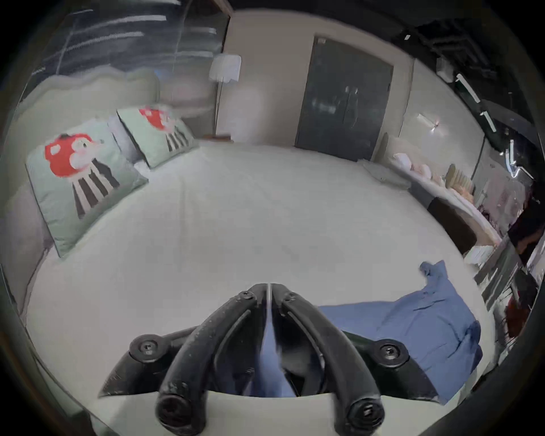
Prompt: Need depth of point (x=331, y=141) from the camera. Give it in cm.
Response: I'd say 242 centimetres.

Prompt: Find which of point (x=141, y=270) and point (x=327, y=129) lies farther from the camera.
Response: Point (x=327, y=129) is deeper.

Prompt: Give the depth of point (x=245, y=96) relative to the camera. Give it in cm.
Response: 203 centimetres, roughly.

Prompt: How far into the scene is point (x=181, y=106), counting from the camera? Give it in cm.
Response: 129 centimetres.

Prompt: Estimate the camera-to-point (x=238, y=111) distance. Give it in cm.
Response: The depth is 218 centimetres.

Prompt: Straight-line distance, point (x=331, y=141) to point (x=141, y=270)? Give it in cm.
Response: Best guess: 287 centimetres.

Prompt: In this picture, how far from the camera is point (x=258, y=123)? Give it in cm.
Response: Approximately 230 centimetres.

